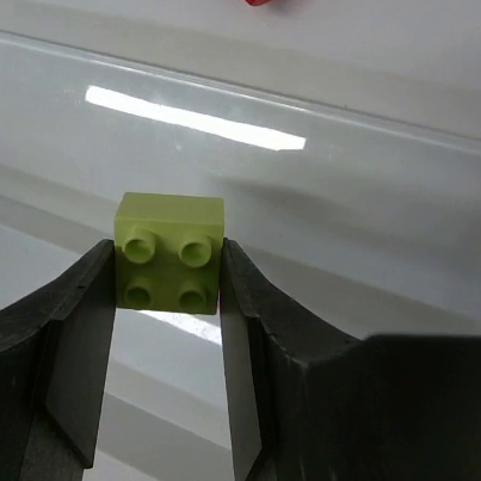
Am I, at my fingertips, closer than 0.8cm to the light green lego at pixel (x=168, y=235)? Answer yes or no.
no
